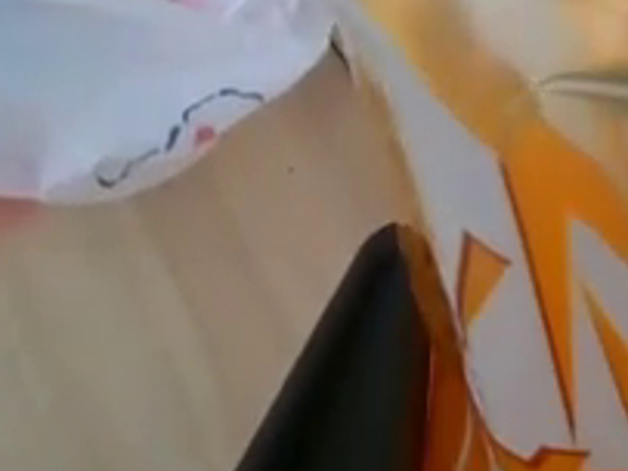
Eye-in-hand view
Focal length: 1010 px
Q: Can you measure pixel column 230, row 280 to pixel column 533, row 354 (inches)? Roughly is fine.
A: I get 11 in.
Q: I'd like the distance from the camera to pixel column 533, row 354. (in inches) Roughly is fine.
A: The camera is 3 in from pixel column 533, row 354.
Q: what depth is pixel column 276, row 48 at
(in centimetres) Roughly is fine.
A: 34 cm or so.
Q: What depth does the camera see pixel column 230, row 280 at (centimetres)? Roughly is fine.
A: Depth: 36 cm.
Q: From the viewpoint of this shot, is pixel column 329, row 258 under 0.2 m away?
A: no
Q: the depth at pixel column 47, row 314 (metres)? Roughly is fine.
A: 0.29 m or so.
